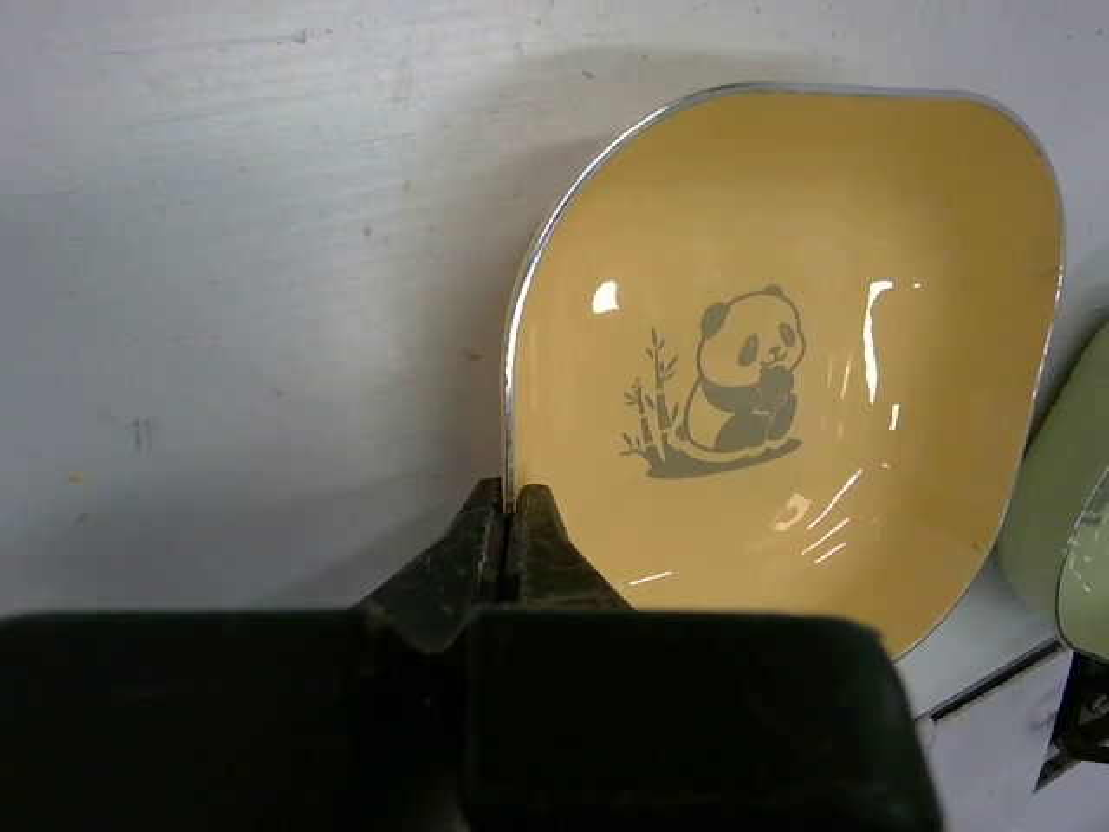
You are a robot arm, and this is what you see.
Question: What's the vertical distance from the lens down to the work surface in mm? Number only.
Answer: 139

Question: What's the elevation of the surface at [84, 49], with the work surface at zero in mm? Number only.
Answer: 0

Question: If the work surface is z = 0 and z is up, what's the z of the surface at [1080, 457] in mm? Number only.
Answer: 28

